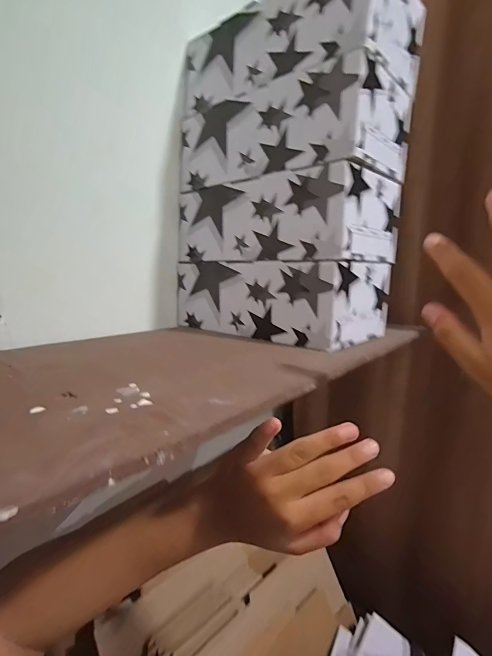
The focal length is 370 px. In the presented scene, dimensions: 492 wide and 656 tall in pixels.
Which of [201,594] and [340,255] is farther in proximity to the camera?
[201,594]

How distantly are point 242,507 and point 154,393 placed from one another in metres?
0.107

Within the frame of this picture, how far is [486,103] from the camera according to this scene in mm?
520

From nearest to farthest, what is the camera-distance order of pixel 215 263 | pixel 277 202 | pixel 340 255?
1. pixel 340 255
2. pixel 277 202
3. pixel 215 263

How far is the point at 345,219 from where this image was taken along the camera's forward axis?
39.8 centimetres

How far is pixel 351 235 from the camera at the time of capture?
0.408 m

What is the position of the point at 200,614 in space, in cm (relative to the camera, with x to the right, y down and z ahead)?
(-6.8, 41.2, 51.2)

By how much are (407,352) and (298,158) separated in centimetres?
36.6

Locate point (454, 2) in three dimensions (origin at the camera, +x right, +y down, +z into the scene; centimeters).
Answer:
(27.2, -43.0, 51.9)

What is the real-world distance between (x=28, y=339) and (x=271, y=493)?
0.330m

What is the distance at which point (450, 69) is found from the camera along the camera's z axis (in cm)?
53.4

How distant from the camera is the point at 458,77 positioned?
532 mm

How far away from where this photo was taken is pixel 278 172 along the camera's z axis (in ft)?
1.437

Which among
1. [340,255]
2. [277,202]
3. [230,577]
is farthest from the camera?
[230,577]

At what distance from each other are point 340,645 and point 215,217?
703 mm

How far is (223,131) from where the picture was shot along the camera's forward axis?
490 millimetres

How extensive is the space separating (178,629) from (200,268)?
507 millimetres

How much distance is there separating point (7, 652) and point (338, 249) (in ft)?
1.500

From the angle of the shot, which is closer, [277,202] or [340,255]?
[340,255]

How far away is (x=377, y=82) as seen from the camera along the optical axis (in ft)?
1.332

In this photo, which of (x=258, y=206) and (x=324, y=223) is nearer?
(x=324, y=223)

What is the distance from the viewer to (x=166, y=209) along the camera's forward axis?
54.4 cm

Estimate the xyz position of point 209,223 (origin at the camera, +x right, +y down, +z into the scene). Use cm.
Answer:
(-5.4, -14.8, 52.3)
